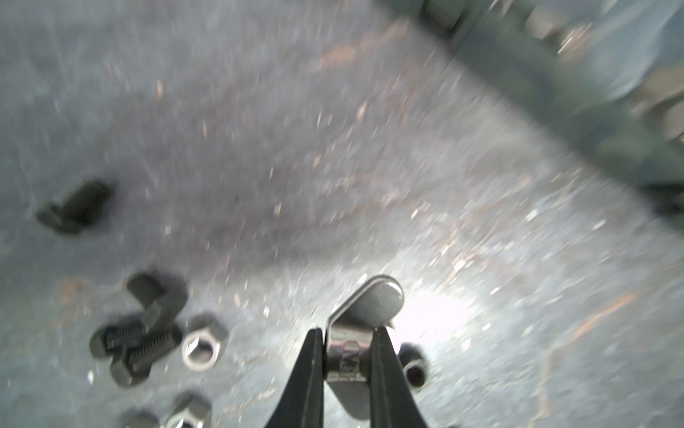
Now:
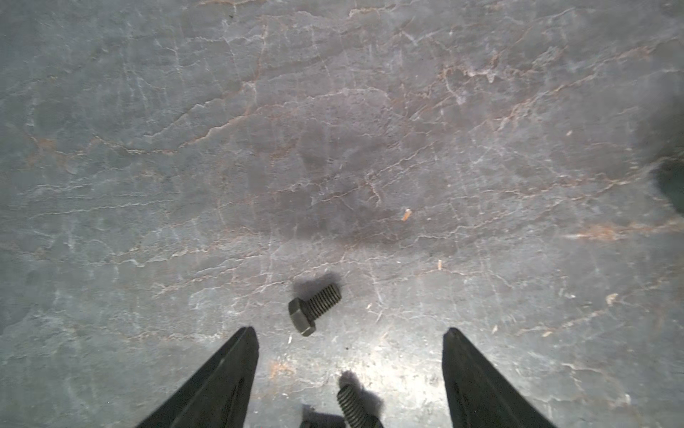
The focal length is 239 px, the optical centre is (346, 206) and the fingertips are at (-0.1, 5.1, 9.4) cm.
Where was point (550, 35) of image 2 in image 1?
out of view
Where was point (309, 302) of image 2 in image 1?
[66, 206]
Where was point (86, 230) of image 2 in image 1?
out of view
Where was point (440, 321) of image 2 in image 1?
[220, 182]
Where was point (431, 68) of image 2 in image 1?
out of view
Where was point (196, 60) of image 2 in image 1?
out of view
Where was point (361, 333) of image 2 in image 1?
[147, 222]
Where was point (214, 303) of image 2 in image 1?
out of view
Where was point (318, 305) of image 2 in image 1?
[77, 207]
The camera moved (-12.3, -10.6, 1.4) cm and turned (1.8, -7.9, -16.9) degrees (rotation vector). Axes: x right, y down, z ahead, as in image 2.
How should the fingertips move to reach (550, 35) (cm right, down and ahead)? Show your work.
Match in image 1: out of view, so can't triangulate
Depth by eye ≈ 16.6 cm
Right of the camera ≈ 14.2 cm
Down from the camera ≈ -11.1 cm
Offset = (right, down, depth) - fingertips = (14.2, -11.1, 16.6) - (-0.1, 5.1, 9.4) = (14.3, -16.2, 7.2) cm
Between the fingers? no
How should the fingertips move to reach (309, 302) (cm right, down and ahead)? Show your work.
Match in image 1: (66, 206)
Lens distortion: small
With the camera's turn undone = (66, 206) rotated by (-1.8, 7.9, 16.9) degrees = (143, 147)
Disparity in x = 143 - 309 = -166 px
Pixels from centre = 143 - 346 = -203 px
Depth = (focal length * move right - pixels from centre * move ahead) / disparity = (239 * (-12.3) - (-203) * 1.4) / (-166) = (-2939.7 - (-284.2)) / (-166) = -2655.5 / (-166) = 16.0 cm
Right of the camera ≈ -2.5 cm
Down from the camera ≈ 6.0 cm
Offset = (right, down, depth) - fingertips = (-2.5, 6.0, 16.0) - (-0.1, 5.1, 9.4) = (-2.4, 0.9, 6.6) cm
Between the fingers? no
